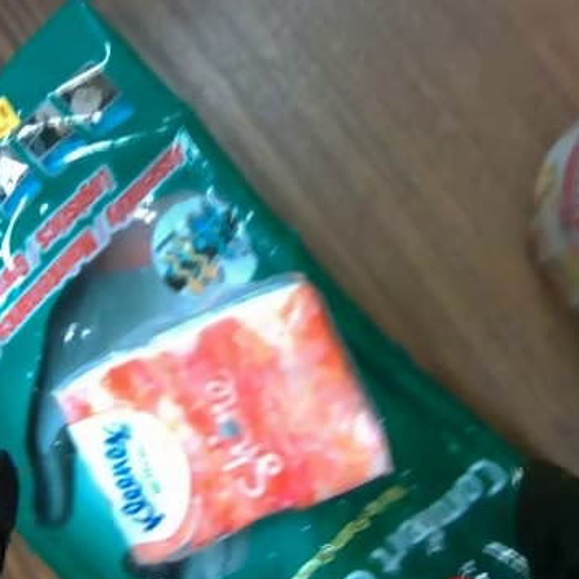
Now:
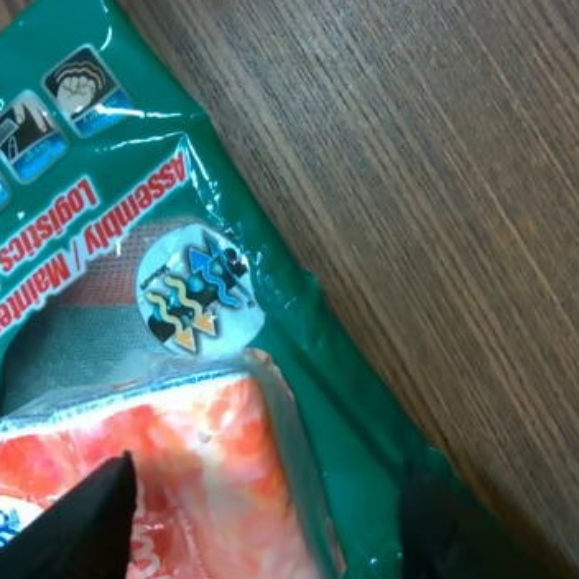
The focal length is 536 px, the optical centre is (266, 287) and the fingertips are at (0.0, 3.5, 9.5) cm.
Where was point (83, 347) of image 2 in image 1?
[114, 303]
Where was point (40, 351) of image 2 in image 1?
[77, 311]
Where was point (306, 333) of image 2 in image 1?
[290, 270]
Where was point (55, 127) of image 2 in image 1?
[72, 129]
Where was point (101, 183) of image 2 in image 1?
[116, 170]
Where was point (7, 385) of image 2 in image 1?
[51, 343]
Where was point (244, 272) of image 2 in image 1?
[238, 228]
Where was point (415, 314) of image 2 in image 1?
[368, 251]
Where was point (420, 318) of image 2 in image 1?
[372, 253]
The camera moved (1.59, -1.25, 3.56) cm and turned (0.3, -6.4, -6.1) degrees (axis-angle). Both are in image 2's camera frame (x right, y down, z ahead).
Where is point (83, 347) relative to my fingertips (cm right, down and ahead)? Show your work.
Match in image 1: (114, 303)
Lens distortion: small
Corrected for the turn = (114, 303) rotated by (-0.3, 6.4, 6.1) degrees = (176, 293)
Shift in x = 176 - 83 = 93 px
Pixels from centre = 176 - 266 = -90 px
Depth = (focal length * move right - pixels from centre * move ahead) / shift = (536 * 1.59 - (-90) * 3.56) / 93 = (852.24 - (-320.4)) / 93 = 1172.64 / 93 = 12.6 cm
Right of the camera = (x - centre x) * depth / focal length = (83 - 266) * 12.6 / 536 = -4.3 cm
Down from the camera = (y - centre y) * depth / focal length = (347 - 287) * 12.6 / 536 = 1.4 cm
Offset = (right, down, depth) - fingertips = (-4.3, 1.4, 12.6) - (0.0, 3.5, 9.5) = (-4.3, -2.1, 3.1) cm
Would the fingertips close on that exact spot? no
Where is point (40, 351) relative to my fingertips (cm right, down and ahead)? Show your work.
Match in image 1: (77, 311)
Lens distortion: small
Corrected for the turn = (77, 311) rotated by (-0.3, 6.4, 6.1) degrees = (140, 297)
Shift in x = 140 - 40 = 100 px
Pixels from centre = 140 - 266 = -126 px
Depth = (focal length * move right - pixels from centre * move ahead) / shift = (536 * 1.59 - (-126) * 3.56) / 100 = (852.24 - (-448.56)) / 100 = 1300.8 / 100 = 13.0 cm
Right of the camera = (x - centre x) * depth / focal length = (40 - 266) * 13.0 / 536 = -5.5 cm
Down from the camera = (y - centre y) * depth / focal length = (351 - 287) * 13.0 / 536 = 1.6 cm
Offset = (right, down, depth) - fingertips = (-5.5, 1.6, 13.0) - (0.0, 3.5, 9.5) = (-5.5, -1.9, 3.5) cm
Would the fingertips close on that exact spot? no
